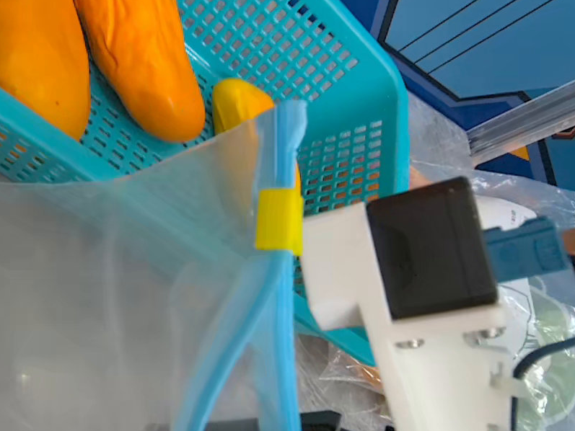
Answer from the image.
* **the yellow slider near (278, 220) distance from viewpoint:** 0.116 meters
* **the point at (127, 98) distance from viewpoint:** 0.325 meters
* **the point at (240, 105) distance from viewpoint:** 0.395 meters
* **the point at (547, 46) distance from viewpoint:** 0.753 meters
* **the point at (107, 63) distance from viewpoint:** 0.318 meters
* **the point at (328, 145) distance from viewpoint:** 0.476 meters
